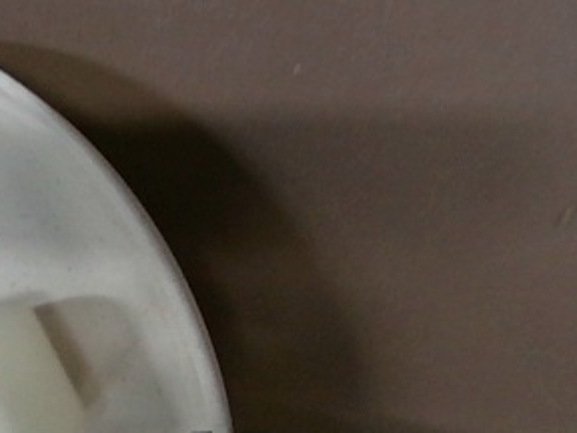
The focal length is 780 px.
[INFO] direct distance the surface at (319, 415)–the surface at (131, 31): 10.0 centimeters.
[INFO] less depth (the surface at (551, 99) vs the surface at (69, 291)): The surface at (551, 99).
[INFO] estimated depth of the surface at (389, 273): 17.3 centimeters.
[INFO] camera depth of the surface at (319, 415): 18.2 centimeters.
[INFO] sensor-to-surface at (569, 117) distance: 15.7 centimeters.
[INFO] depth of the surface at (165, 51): 17.9 centimeters.
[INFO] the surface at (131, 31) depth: 18.1 centimeters.
